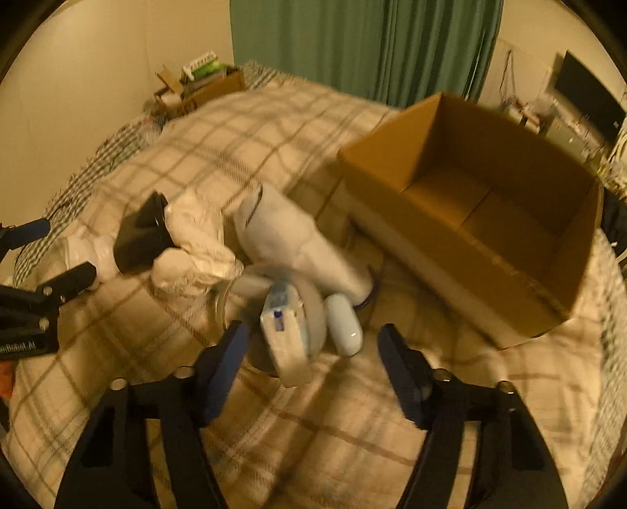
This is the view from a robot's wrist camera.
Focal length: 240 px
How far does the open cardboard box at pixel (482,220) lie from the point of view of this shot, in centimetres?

about 23.1 cm

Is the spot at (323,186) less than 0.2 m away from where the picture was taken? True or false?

false

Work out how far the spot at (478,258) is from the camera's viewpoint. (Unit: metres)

about 0.121 m

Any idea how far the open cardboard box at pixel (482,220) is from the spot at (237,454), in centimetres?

about 33.0 cm

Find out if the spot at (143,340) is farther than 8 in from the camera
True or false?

false

